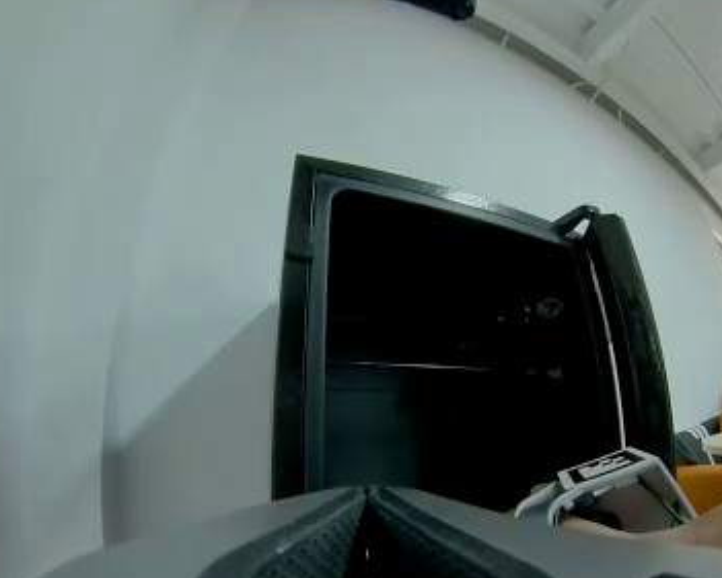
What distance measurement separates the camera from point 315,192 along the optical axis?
29.6cm

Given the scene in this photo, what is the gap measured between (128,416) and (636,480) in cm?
71.1

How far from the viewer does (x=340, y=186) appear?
30.8 centimetres

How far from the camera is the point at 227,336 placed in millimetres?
581

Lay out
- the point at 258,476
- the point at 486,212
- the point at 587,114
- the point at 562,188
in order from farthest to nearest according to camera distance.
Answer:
1. the point at 587,114
2. the point at 562,188
3. the point at 258,476
4. the point at 486,212

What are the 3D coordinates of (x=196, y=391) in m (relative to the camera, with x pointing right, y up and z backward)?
(-0.314, -0.187, -0.527)

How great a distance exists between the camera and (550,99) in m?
1.231

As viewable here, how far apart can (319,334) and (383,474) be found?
40.1 centimetres

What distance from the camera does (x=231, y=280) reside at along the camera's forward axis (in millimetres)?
621

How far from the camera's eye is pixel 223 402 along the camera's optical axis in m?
0.530

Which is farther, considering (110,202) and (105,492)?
(110,202)

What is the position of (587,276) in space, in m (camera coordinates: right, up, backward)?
(0.300, 0.025, -0.363)

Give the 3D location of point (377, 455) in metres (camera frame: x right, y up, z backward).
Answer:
(0.029, -0.298, -0.504)

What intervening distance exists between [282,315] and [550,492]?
0.234 metres

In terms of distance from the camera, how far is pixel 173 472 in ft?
1.497

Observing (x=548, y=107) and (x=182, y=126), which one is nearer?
(x=182, y=126)

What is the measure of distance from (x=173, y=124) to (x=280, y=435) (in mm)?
819

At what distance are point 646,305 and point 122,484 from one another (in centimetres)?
87.1

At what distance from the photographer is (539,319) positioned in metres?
0.398

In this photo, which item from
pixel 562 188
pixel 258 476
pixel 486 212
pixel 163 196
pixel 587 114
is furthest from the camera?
pixel 587 114

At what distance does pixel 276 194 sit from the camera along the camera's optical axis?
0.713 meters

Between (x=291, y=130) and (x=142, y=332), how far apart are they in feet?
1.989

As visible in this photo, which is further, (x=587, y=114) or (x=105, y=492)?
(x=587, y=114)
